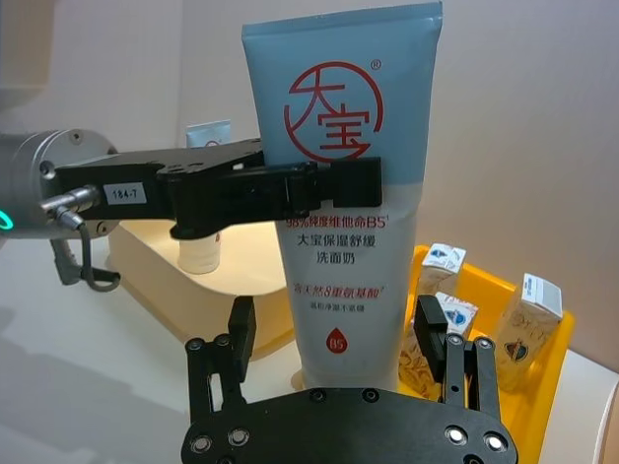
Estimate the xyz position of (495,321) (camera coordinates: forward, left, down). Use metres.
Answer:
(0.437, -0.211, 0.102)

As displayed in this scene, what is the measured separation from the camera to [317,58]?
13.7 centimetres

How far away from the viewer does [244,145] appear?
178mm

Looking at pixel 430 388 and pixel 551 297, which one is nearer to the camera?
pixel 430 388

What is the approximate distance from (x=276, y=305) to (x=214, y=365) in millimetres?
198

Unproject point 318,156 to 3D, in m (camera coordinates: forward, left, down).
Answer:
(0.150, -0.004, -0.029)

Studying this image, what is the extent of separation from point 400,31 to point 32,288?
1.412 ft

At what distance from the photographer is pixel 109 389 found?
307 mm

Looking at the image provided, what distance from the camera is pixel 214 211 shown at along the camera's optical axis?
0.14 meters

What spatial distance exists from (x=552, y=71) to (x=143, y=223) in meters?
0.51

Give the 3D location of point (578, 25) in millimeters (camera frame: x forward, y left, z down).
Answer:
(388, -273, -211)

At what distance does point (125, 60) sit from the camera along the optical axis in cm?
70.3

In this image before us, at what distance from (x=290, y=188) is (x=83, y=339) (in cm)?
30.7

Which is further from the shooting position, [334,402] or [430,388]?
[430,388]

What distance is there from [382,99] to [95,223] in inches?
5.90

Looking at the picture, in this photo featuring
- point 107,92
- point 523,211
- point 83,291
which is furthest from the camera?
point 107,92

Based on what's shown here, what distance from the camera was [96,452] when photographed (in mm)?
263

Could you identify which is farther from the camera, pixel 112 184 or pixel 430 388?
pixel 430 388

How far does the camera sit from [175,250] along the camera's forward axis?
1.617 feet

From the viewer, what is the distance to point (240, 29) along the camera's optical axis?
0.68m

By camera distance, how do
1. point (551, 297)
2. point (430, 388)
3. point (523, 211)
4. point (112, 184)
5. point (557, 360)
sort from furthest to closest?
point (523, 211), point (551, 297), point (557, 360), point (430, 388), point (112, 184)

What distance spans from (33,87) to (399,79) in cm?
18.0

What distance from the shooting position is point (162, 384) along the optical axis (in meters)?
0.32
